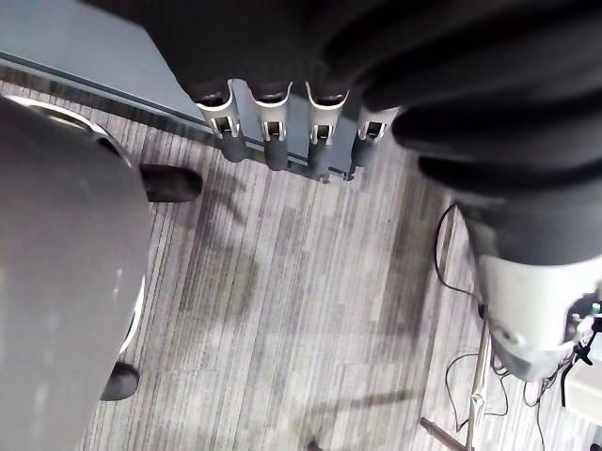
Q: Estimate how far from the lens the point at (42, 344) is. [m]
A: It's roughly 0.120m from the lens.
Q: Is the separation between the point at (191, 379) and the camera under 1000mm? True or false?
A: true
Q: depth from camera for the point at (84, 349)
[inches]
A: I'd estimate 5.8in.
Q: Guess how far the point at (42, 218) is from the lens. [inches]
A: It's roughly 4.5in from the lens.
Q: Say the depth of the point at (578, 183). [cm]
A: The depth is 6.1cm.
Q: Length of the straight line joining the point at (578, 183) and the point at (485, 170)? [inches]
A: Somewhere around 0.7in.
